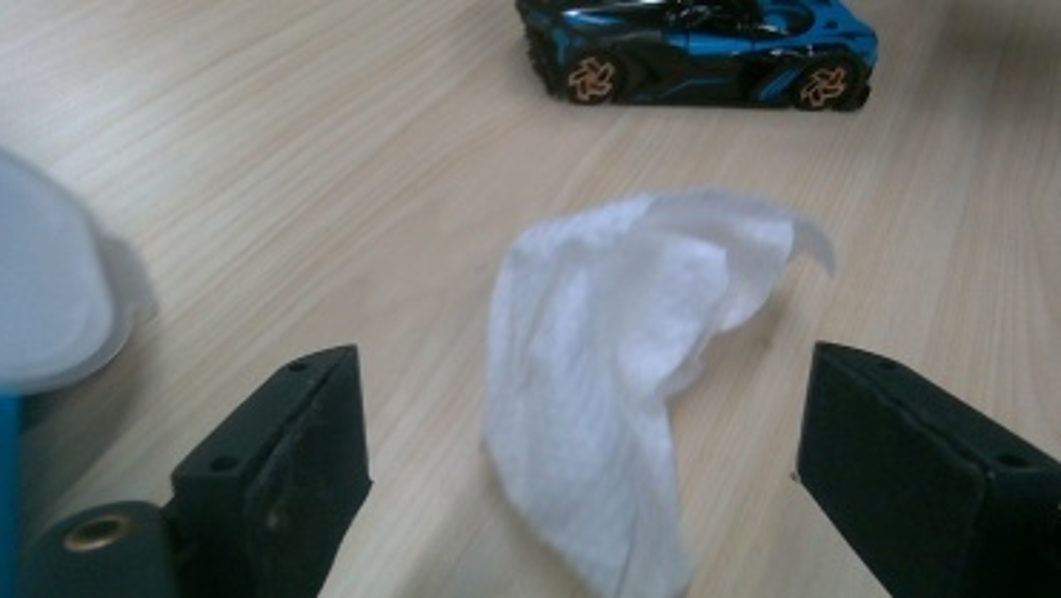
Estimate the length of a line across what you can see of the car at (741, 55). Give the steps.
Real size: about 12.9 cm
Endpoints: (530, 55), (876, 55)
Apparent size = 876 - 530 = 346 px
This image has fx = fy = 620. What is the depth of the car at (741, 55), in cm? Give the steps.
Distance from the camera = focal length * real size / apparent size = 620 * 12.9 / 346 = 23.1 cm
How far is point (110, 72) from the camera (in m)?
0.22
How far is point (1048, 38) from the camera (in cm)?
29.3
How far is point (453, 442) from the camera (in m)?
0.16
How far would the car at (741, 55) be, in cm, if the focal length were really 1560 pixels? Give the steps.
Distance from the camera = focal length * real size / apparent size = 1560 * 12.9 / 346 = 58.2 cm
